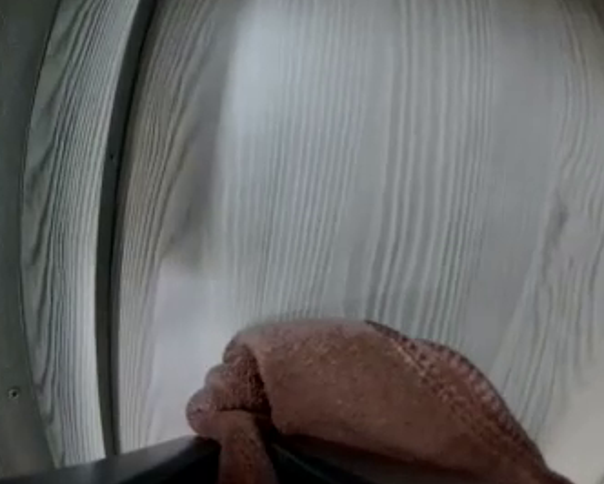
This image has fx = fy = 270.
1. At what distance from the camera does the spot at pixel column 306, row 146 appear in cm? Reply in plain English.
Roughly 10.2 cm.
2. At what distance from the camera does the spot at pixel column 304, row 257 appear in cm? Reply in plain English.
Roughly 10.3 cm.
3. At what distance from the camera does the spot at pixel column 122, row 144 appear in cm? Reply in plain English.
Roughly 10.6 cm.
